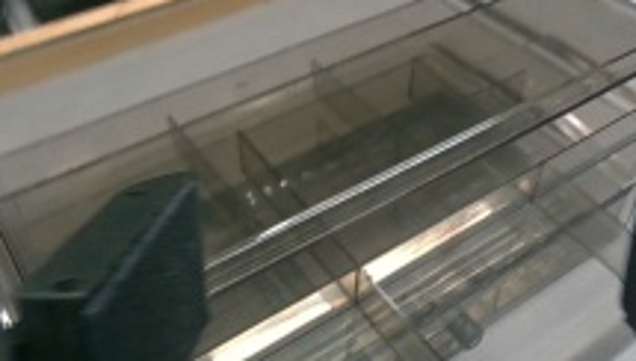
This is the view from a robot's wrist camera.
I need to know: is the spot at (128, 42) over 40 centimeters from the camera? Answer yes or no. No.
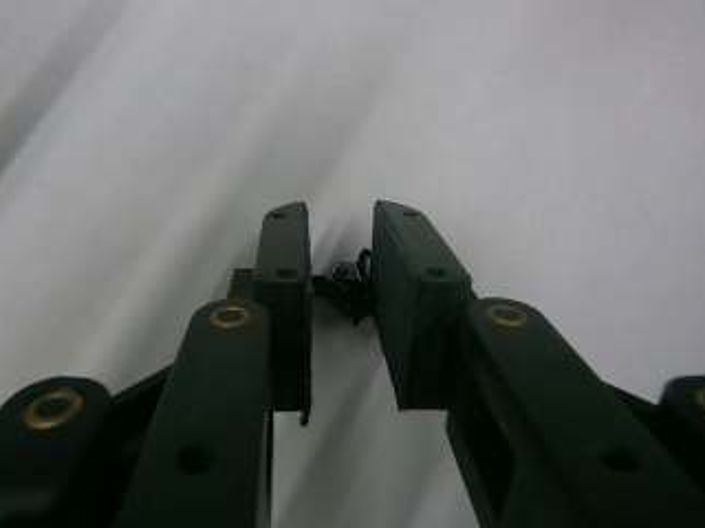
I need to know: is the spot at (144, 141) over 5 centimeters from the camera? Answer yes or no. Yes.
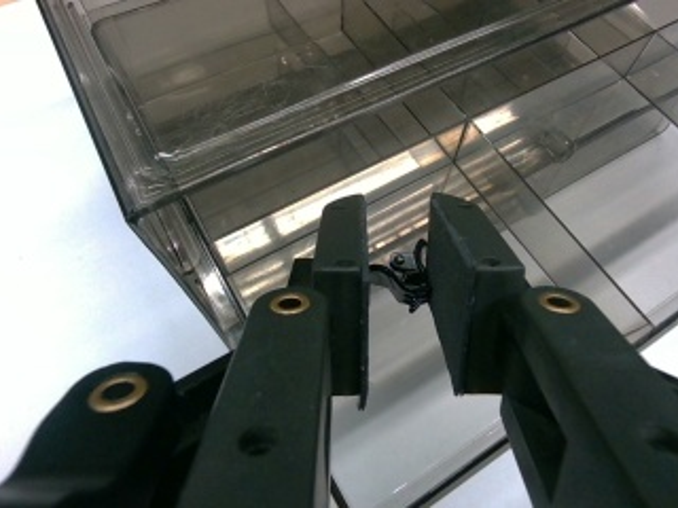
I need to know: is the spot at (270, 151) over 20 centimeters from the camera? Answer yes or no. No.
